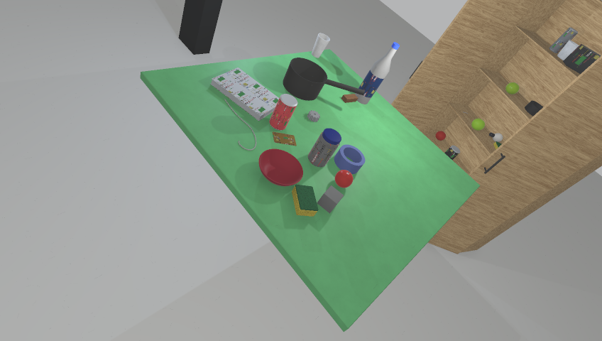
Between the bottle near (376, 75) and the point at (265, 152), the one that comes first in depth is the point at (265, 152).
Measured from the camera, the can near (283, 111) is 1.22 metres away.
The bowl near (280, 168) appears at a camera distance of 1.15 metres.
Of the sponge near (304, 200) and the point at (201, 1), the one with the larger depth is the point at (201, 1).
Along the camera's viewing axis, the point at (316, 71) is 1.55 metres out.
From the viewpoint of this photo, the point at (542, 22) is 2.10 metres away.
From the camera's viewpoint, the closer of the point at (536, 98) and the point at (324, 60) is the point at (324, 60).
